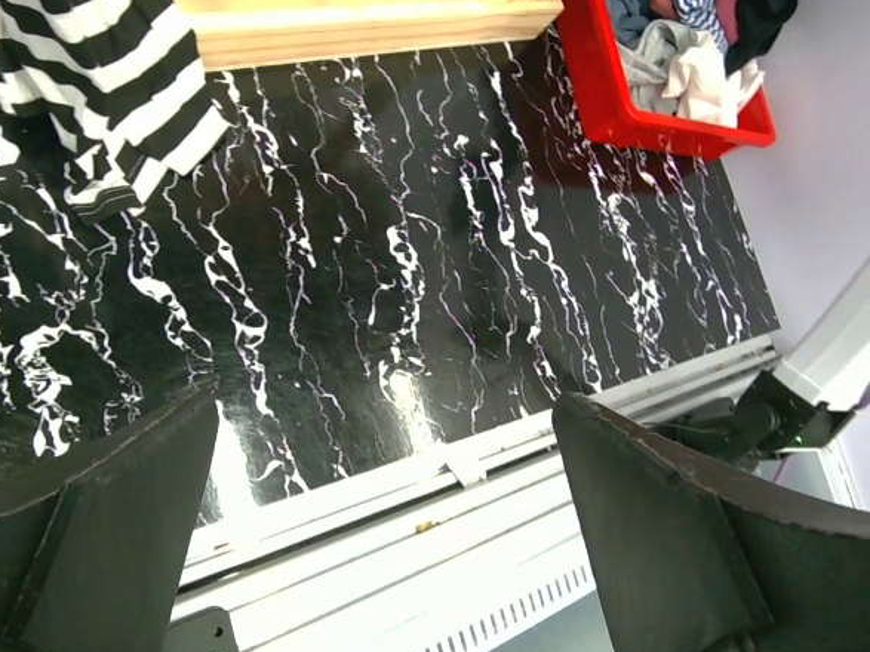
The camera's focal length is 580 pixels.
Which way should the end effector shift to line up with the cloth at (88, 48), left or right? It's left for the cloth at (88, 48).
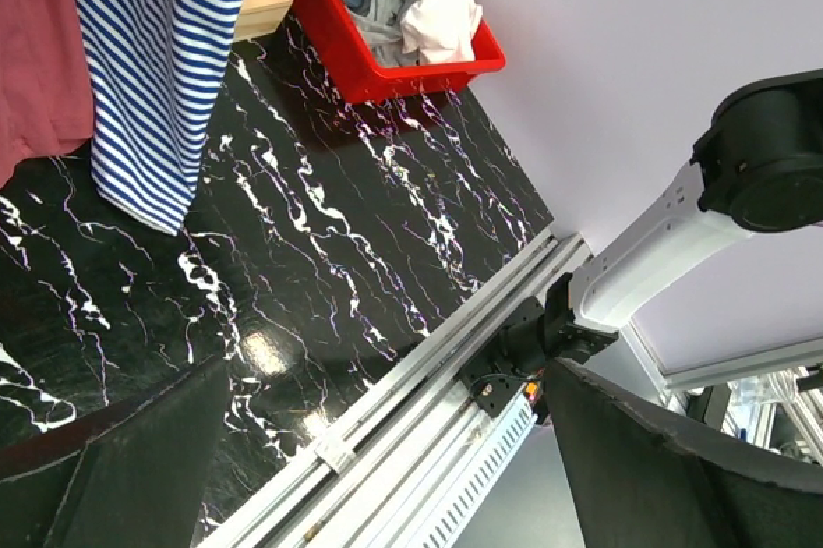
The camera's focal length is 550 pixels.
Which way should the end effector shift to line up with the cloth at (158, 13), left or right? It's left for the cloth at (158, 13).
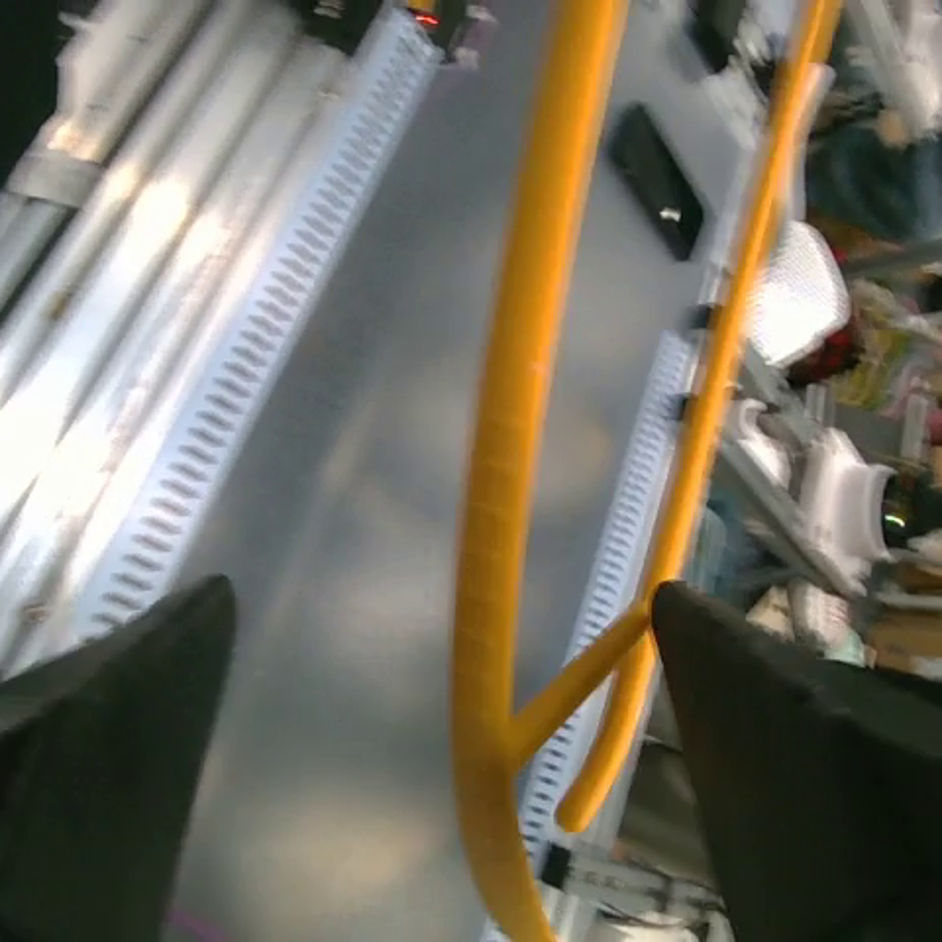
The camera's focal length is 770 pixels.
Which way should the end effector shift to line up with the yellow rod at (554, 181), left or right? It's right for the yellow rod at (554, 181).
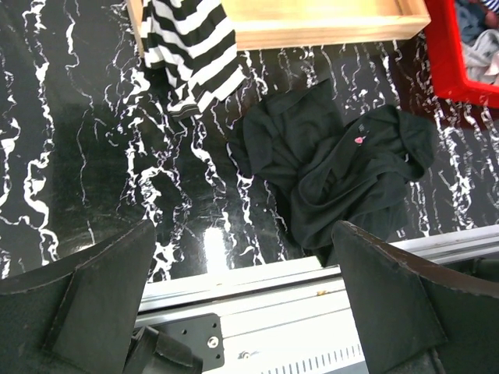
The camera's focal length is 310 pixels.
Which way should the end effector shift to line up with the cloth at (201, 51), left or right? It's left for the cloth at (201, 51).
